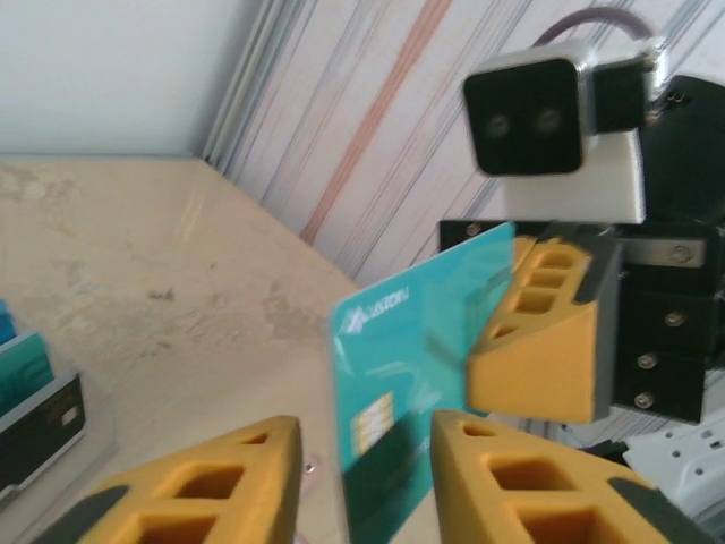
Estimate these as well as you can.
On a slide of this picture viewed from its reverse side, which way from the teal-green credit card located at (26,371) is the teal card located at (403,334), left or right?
Left.

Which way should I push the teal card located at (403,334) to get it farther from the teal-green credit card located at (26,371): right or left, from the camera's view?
Right.

